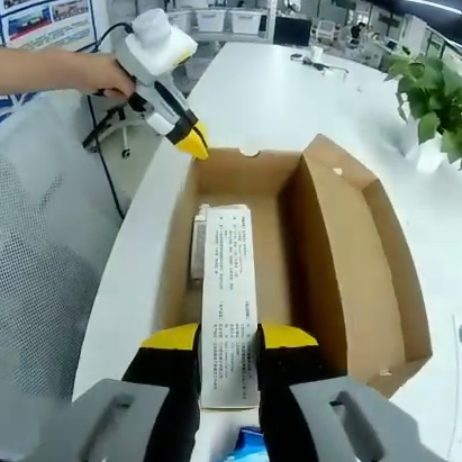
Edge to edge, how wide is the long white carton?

around 2.8 cm

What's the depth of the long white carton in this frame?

around 12.3 cm

